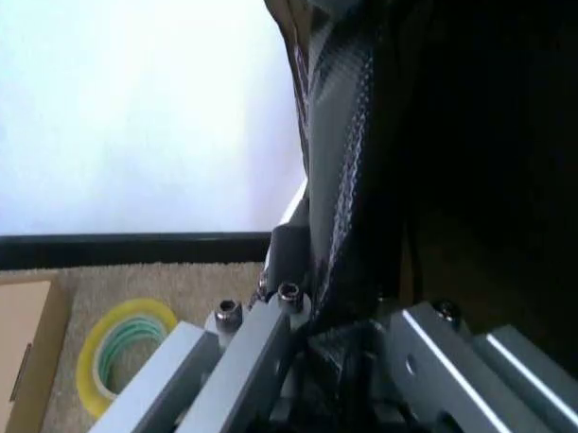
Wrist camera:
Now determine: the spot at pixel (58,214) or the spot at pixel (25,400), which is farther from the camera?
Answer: the spot at pixel (58,214)
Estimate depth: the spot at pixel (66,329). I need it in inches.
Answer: roughly 16.8 inches
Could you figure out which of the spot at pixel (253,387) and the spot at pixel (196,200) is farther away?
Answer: the spot at pixel (196,200)
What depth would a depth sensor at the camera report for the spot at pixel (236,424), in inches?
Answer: roughly 2.4 inches
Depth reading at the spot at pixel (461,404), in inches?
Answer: roughly 2.5 inches
